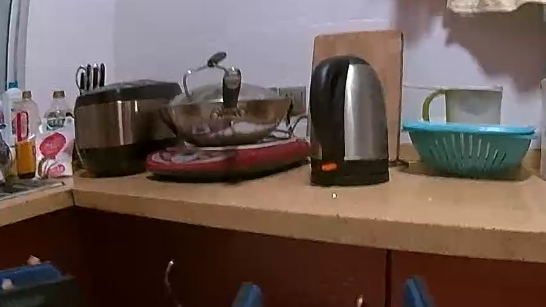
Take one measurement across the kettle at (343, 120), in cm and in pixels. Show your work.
True size ~ 13.8 cm
Edge pixels: (310, 121), (386, 119)
Apparent size = sqrt((386 - 310)**2 + (121 - 119)**2) = 76 px
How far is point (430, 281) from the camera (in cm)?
48.4
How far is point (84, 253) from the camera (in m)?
0.785
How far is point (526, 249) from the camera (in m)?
0.412
